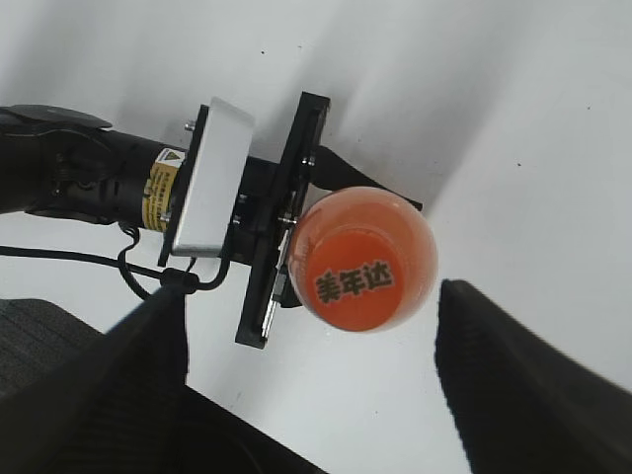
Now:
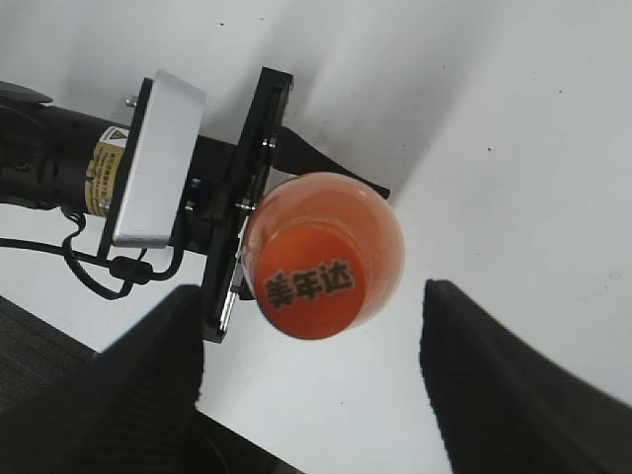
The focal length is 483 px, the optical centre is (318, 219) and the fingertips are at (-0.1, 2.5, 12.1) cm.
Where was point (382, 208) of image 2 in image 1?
[416, 219]
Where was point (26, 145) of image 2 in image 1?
[90, 166]
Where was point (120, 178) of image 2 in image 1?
[180, 194]
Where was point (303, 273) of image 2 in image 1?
[349, 271]
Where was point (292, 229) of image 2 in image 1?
[337, 235]
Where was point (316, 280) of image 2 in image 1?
[360, 278]
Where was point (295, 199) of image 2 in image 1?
[337, 211]
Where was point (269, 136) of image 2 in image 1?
[308, 155]
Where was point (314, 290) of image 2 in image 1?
[358, 287]
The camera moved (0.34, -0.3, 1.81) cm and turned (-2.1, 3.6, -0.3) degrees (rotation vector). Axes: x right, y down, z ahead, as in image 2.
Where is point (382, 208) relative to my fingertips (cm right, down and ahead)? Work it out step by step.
In image 1: (416, 219)
Lens distortion: small
Without the rotation = (416, 219) rotated by (2.1, -3.6, 0.3) degrees = (385, 202)
Shift in y = 202 − 208 = -6 px, too small to triangulate
Depth by eye ≈ 17.6 cm
Right of the camera = (x − centre x) × depth / focal length = (382 − 318) × 17.6 / 483 = 2.3 cm
Down from the camera = (y − centre y) × depth / focal length = (208 − 219) × 17.6 / 483 = -0.4 cm
From the fingertips = (right, down, depth) − fingertips = (2.3, -0.4, 17.6) − (-0.1, 2.5, 12.1) = (2.4, -2.9, 5.5) cm
Between the fingers? no
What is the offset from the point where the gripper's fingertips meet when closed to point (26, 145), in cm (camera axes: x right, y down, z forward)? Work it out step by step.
In image 1: (90, 166)
Lens distortion: small
Without the rotation = (90, 166) rotated by (2.1, -3.6, 0.3) degrees = (51, 145)
Shift in x = 51 − 26 = 25 px
Pixels from centre = 51 − 318 = -267 px
Depth = (focal length × move right − pixels from centre × move ahead) / shift = (483 × 0.34 − (-267) × 1.81) / 25 = (164.22 − (-483.27)) / 25 = 647.49 / 25 = 25.9 cm
Right of the camera ≈ -15.5 cm
Down from the camera ≈ -3.9 cm
From the fingertips = (right, down, depth) − fingertips = (-15.5, -3.9, 25.9) − (-0.1, 2.5, 12.1) = (-15.4, -6.4, 13.8) cm
Between the fingers? no
